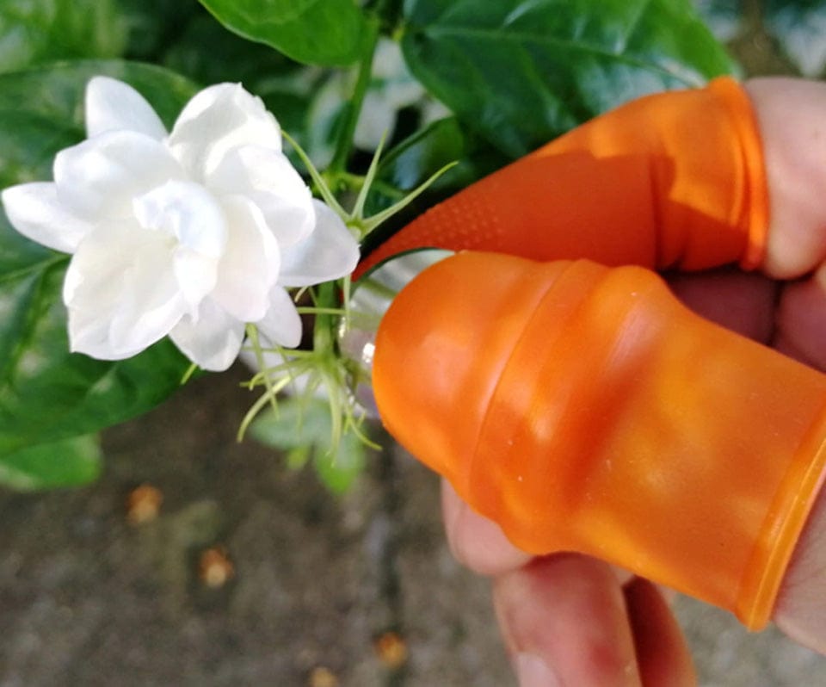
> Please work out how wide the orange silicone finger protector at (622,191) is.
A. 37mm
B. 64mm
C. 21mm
C.
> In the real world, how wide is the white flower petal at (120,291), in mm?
13mm.
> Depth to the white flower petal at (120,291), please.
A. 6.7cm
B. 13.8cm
B.
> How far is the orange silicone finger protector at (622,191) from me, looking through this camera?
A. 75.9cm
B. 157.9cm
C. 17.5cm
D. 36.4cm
C.
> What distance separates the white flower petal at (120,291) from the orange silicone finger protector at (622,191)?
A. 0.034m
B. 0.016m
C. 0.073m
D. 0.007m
C.
